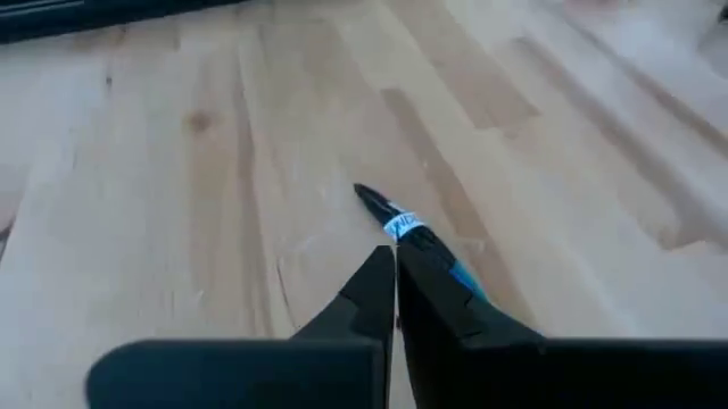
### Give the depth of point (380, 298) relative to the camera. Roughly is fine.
Around 3 inches

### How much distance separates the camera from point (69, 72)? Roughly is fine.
Around 11 inches

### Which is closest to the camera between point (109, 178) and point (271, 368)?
Point (271, 368)

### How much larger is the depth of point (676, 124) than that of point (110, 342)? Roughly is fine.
Around 2 inches

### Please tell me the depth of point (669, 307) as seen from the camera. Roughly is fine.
Around 6 inches

